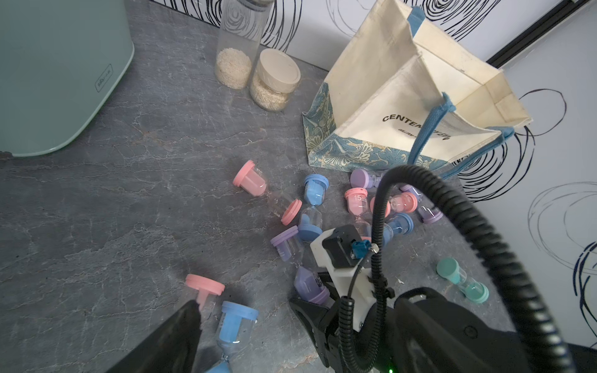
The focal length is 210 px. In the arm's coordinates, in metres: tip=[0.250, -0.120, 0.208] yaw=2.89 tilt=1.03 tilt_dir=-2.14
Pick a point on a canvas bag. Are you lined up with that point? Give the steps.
Canvas bag: at (407, 92)
Going straight down, the gripper lands at: (225, 304)
Error right in the image ≈ 0.174 m
Error up in the image ≈ 0.239 m
Image right, in the arm's axes = (cos(yaw), sin(yaw)) = (cos(2.89), sin(2.89)) = (-0.969, 0.249)
Image up, in the arm's axes = (-sin(yaw), cos(yaw)) = (-0.249, -0.969)
Move = error right · image right + error up · image up = 0.174 · (-0.969, 0.249) + 0.239 · (-0.249, -0.969) = (-0.228, -0.188) m
Target = tip + move = (0.250, -0.120) + (-0.228, -0.188) = (0.022, -0.308) m
Distance to move = √((-0.228)² + (-0.188)²) = 0.296 m
Lined up (within 0.02 m)? 0.296 ≥ 0.02, so no
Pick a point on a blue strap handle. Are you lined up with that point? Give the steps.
Blue strap handle: at (446, 108)
Going straight down, the gripper lands at: (225, 304)
Error right in the image ≈ 0.204 m
Error up in the image ≈ 0.204 m
Image right, in the arm's axes = (cos(yaw), sin(yaw)) = (cos(2.89), sin(2.89)) = (-0.969, 0.249)
Image up, in the arm's axes = (-sin(yaw), cos(yaw)) = (-0.249, -0.969)
Move = error right · image right + error up · image up = 0.204 · (-0.969, 0.249) + 0.204 · (-0.249, -0.969) = (-0.248, -0.147) m
Target = tip + move = (0.250, -0.120) + (-0.248, -0.147) = (0.002, -0.267) m
Distance to move = √((-0.248)² + (-0.147)²) = 0.288 m
Lined up (within 0.02 m)? 0.288 ≥ 0.02, so no
